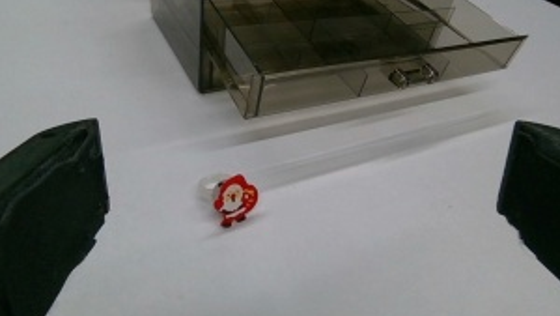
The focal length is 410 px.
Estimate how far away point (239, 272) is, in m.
0.19
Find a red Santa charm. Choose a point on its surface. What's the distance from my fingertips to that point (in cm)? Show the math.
Where the fingertips would meet: pixel (311, 158), depth ≈ 11.4 cm
Red Santa charm: pixel (236, 199), depth ≈ 20.2 cm
Forward = object depth - fingertip depth = 20.2 - 11.4 = 8.8 cm
Right of the fingertips ≈ -3.0 cm
Down from the fingertips ≈ 2.6 cm
Straight-line distance = √(forward² + right² + down²) = √(8.8² + (-3.0)² + 2.6²) = 9.7 cm
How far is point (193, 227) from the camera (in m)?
0.20
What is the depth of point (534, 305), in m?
0.20
